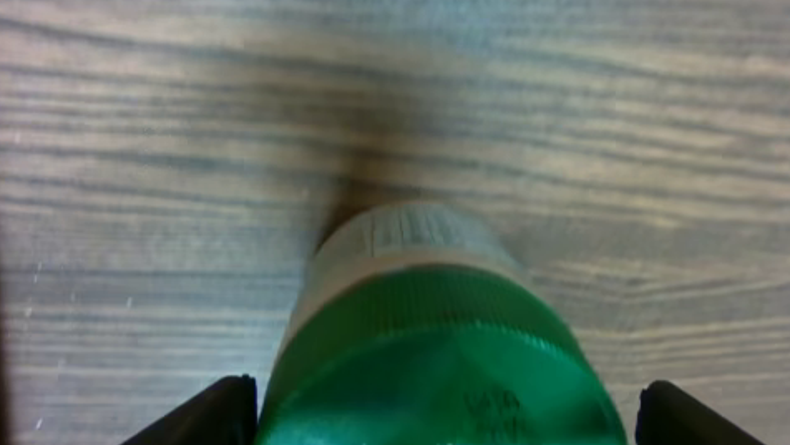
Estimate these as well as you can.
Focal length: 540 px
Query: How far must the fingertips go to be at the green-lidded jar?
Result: 0.02m
